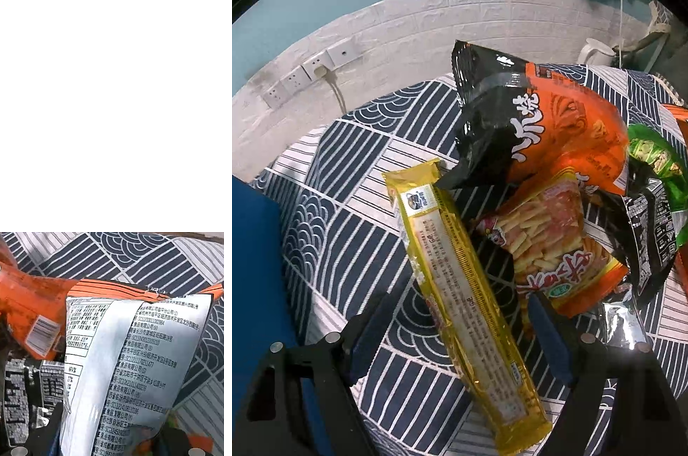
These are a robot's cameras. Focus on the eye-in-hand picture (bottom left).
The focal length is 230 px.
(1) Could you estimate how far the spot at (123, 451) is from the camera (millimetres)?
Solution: Around 78 millimetres.
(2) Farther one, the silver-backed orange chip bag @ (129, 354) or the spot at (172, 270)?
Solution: The spot at (172, 270).
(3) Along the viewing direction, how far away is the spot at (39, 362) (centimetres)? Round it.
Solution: Around 17 centimetres.
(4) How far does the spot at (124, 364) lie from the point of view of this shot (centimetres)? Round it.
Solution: Around 8 centimetres.
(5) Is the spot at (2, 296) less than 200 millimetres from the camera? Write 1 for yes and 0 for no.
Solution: 1
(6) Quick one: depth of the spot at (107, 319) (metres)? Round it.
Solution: Around 0.09 metres.
